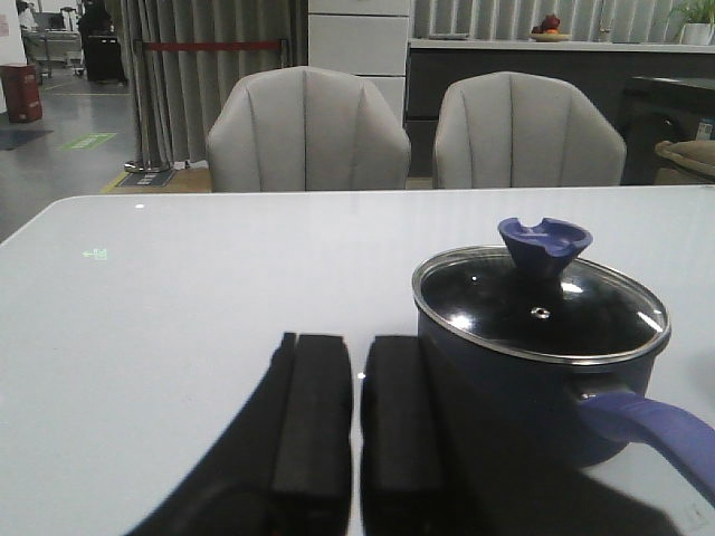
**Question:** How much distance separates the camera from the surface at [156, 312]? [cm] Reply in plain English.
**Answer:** Along the camera's viewing axis, the surface at [156, 312] is 54 centimetres out.

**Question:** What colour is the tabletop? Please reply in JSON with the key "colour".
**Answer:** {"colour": "white"}

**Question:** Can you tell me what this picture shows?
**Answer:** A dark pot with a glass lid and blue handle sits on a white table, with a dark gripper in front and two pale chairs behind.

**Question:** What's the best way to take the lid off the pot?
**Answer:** Lift it straight up by its knob.

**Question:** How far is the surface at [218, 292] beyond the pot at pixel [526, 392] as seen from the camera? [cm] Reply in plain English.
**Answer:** Relative to the pot at pixel [526, 392], the surface at [218, 292] is further back by 25 centimetres.

